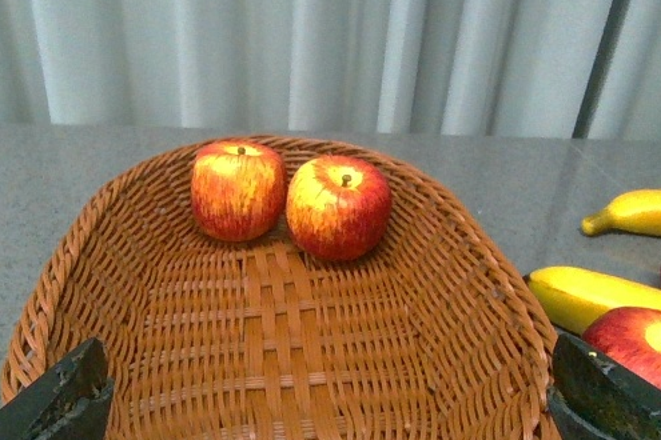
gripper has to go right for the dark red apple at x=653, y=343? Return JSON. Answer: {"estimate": true}
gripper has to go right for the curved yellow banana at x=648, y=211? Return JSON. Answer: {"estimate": true}
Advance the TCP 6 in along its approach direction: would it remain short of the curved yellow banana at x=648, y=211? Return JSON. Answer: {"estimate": true}
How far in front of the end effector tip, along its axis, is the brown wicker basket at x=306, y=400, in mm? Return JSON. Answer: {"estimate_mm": 113}
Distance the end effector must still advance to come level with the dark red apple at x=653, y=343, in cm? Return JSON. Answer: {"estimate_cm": 10.5}
